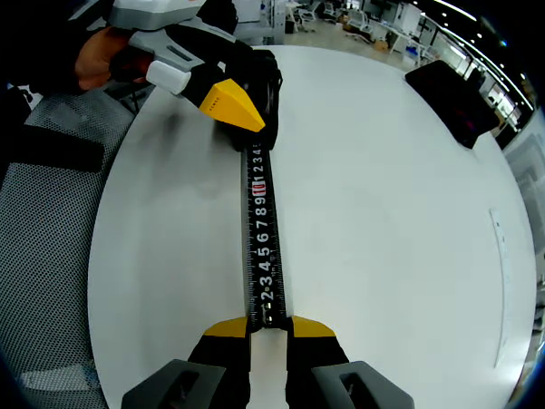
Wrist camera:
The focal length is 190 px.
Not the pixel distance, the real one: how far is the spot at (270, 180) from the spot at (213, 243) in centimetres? 6.7
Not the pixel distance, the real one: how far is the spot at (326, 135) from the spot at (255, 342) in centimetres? 20.8
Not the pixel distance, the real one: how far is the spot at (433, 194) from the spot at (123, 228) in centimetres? 34.2
